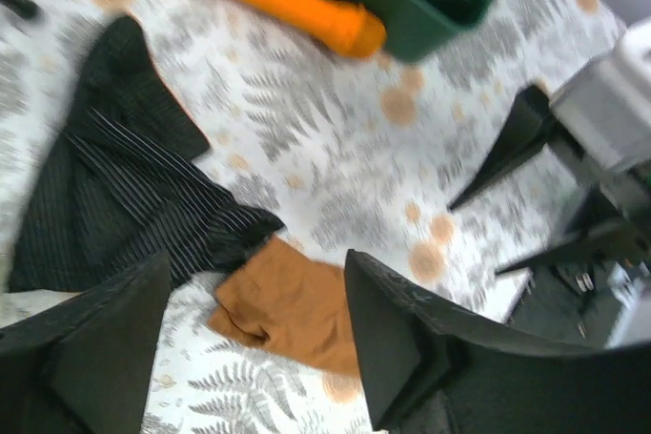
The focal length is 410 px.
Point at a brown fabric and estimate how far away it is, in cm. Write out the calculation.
Position in the image: (281, 312)
Opposite edges: (280, 354), (310, 259)
Size in pixels = √((310 - 280)² + (354 - 259)²) = 100 px
Physical size ≈ 8.3 cm
Distance from the camera = focal length × physical size / size in pixels = 410 × 8.3 / 100 = 34.0 cm
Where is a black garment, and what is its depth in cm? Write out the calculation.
Position in the image: (124, 204)
Opposite edges: (13, 262), (197, 129)
Size in pixels = √((197 - 13)² + (262 - 129)²) = 227 px
Physical size ≈ 18.6 cm
Distance from the camera = focal length × physical size / size in pixels = 410 × 18.6 / 227 = 33.6 cm
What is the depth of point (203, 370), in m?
0.349
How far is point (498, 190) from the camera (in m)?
0.465
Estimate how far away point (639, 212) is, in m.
0.202
